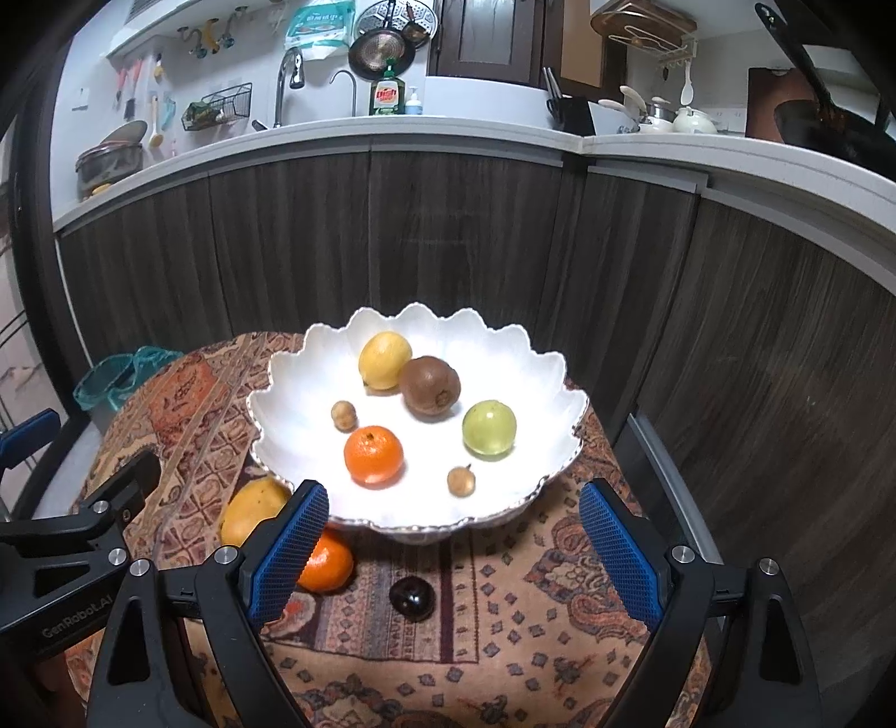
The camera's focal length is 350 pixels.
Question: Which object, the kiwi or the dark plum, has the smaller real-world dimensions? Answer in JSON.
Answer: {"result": "dark plum"}

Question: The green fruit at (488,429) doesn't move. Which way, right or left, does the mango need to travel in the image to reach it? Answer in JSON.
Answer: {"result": "right"}

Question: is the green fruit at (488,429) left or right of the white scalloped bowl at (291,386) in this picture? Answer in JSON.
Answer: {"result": "right"}

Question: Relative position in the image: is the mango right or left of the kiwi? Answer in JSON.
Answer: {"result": "left"}

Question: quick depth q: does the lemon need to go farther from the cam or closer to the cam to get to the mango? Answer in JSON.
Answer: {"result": "closer"}

